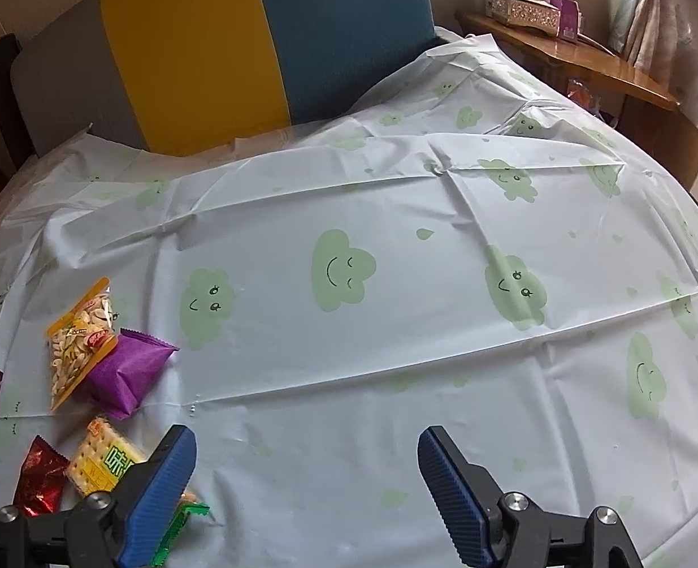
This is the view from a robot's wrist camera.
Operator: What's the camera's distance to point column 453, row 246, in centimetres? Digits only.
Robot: 24.4
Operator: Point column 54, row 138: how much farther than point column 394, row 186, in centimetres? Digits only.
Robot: 35.2
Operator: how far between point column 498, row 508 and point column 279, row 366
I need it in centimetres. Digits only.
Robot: 15.4
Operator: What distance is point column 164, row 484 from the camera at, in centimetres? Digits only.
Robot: 7.4
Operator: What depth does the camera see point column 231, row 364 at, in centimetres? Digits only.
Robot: 20.1
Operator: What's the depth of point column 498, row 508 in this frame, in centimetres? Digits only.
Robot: 6.6
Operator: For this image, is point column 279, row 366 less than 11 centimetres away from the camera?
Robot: no
